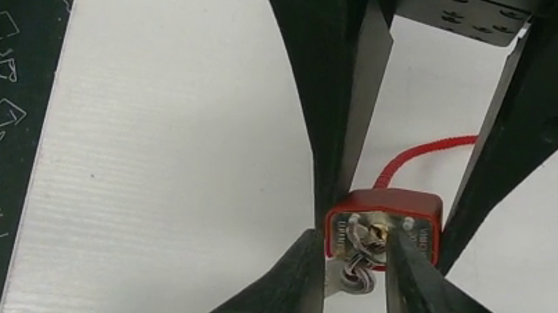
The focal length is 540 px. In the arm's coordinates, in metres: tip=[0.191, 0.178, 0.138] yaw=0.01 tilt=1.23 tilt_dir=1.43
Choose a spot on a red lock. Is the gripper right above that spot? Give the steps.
Red lock: pixel (359, 223)
Going straight down, the gripper lands at: (338, 253)
Error right in the picture ≈ 0.006 m
Error up in the picture ≈ 0.009 m
Picture right, in the arm's axes = (cos(yaw), sin(yaw)) = (cos(0.01), sin(0.01)) = (1.000, 0.010)
Picture up, in the arm's axes = (-sin(yaw), cos(yaw)) = (-0.010, 1.000)
Move = error right · picture right + error up · picture up = 0.006 · (1.000, 0.010) + 0.009 · (-0.010, 1.000) = (0.006, 0.009) m
Target = tip + move = (0.191, 0.178) + (0.006, 0.009) = (0.197, 0.187) m
Length of the move = √(0.006² + 0.009²) = 0.011 m
Lined up (within 0.02 m)? 0.011 < 0.02, so yes
